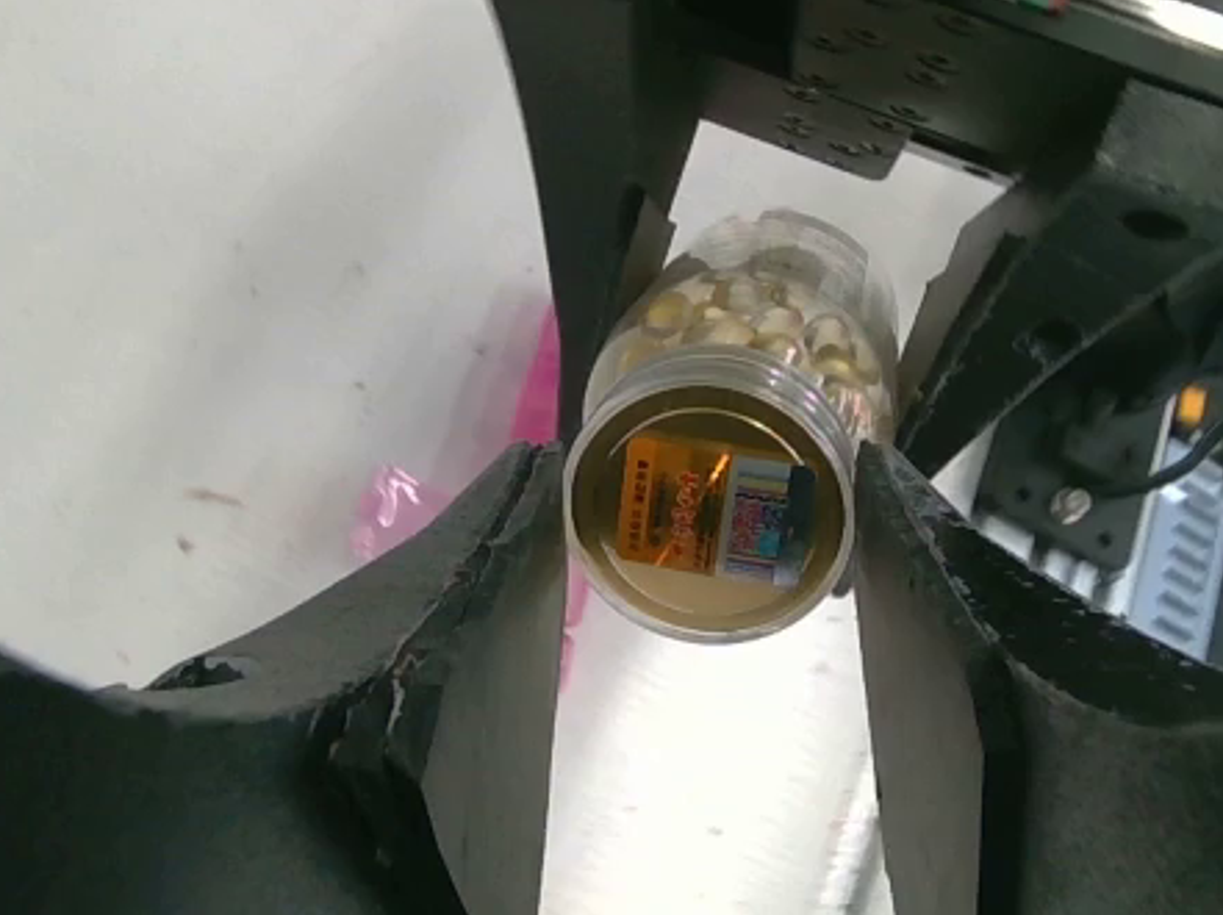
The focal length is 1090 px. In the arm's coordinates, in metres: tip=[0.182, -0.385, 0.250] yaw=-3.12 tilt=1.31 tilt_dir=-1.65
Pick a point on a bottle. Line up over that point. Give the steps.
Bottle: at (744, 381)
Where the gripper would land: (717, 469)
Error right in the picture ≈ 0.000 m
Error up in the picture ≈ 0.009 m
Picture right, in the arm's axes = (cos(yaw), sin(yaw)) = (cos(-3.12), sin(-3.12)) = (-1.000, -0.022)
Picture up, in the arm's axes = (-sin(yaw), cos(yaw)) = (0.022, -1.000)
Move = error right · picture right + error up · picture up = 0.000 · (-1.000, -0.022) + 0.009 · (0.022, -1.000) = (0.000, -0.009) m
New position = tip + move = (0.182, -0.385) + (0.000, -0.009) = (0.182, -0.394) m
Length of the move = √(0.000² + (-0.009)²) = 0.009 m
Lined up before the move (within 0.02 m)? 0.009 < 0.02, so yes
